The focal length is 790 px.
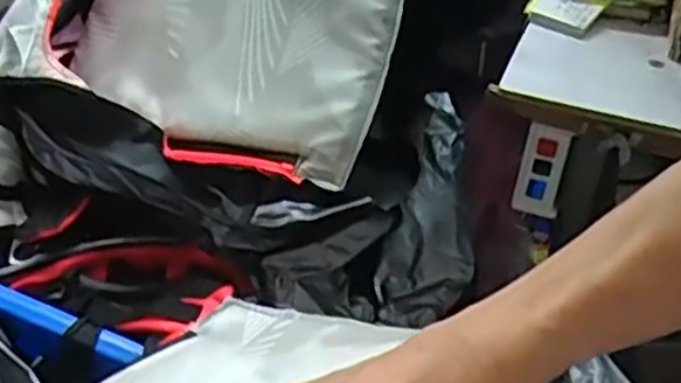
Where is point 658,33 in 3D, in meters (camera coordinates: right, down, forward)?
(0.323, -0.161, 0.806)

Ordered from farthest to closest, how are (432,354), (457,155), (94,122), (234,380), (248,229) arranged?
(457,155)
(94,122)
(248,229)
(234,380)
(432,354)

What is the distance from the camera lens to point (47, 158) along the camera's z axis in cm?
91.0

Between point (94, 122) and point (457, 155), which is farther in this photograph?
point (457, 155)

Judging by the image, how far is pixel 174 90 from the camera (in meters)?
0.884

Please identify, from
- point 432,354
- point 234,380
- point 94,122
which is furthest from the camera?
point 94,122

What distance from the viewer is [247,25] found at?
84.2cm

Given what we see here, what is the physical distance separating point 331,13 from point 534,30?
0.206 meters

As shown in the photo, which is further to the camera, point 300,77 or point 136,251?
point 136,251

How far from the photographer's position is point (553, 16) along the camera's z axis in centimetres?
79.3

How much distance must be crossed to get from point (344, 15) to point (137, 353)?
37.4 cm

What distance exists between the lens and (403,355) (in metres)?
0.296

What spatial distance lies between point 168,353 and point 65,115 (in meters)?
0.384

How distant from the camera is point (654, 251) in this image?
302 millimetres

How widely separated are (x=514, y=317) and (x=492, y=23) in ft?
2.630

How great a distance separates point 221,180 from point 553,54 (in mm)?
344

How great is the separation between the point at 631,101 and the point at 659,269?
42.7 cm

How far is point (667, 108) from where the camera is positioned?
2.227 feet

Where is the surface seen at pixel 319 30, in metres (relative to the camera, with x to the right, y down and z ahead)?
(-0.021, -0.160, 0.788)

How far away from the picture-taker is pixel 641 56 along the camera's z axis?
29.94 inches

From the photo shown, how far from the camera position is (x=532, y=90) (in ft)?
2.273

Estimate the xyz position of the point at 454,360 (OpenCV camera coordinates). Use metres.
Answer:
(0.041, 0.061, 0.287)

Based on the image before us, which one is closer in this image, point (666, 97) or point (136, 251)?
point (666, 97)
